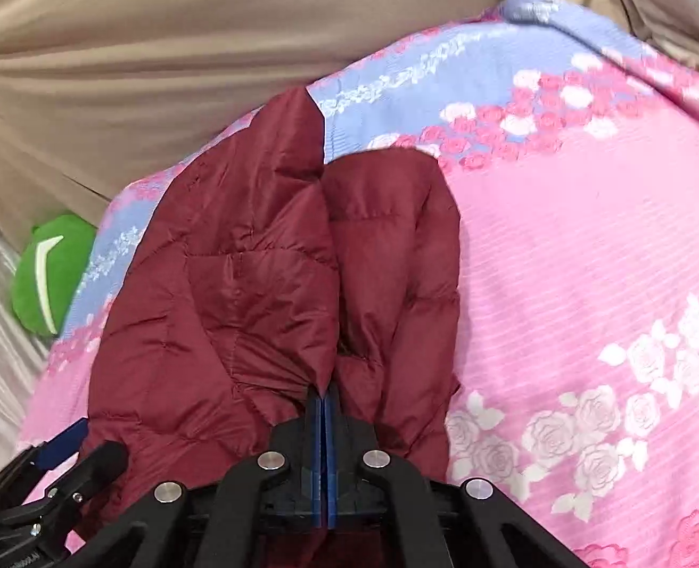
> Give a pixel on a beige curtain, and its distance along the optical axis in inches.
(x=133, y=63), 16 inches
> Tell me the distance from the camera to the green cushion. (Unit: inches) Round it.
24 inches
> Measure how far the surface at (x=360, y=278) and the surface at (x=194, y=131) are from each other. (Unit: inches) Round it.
25 inches
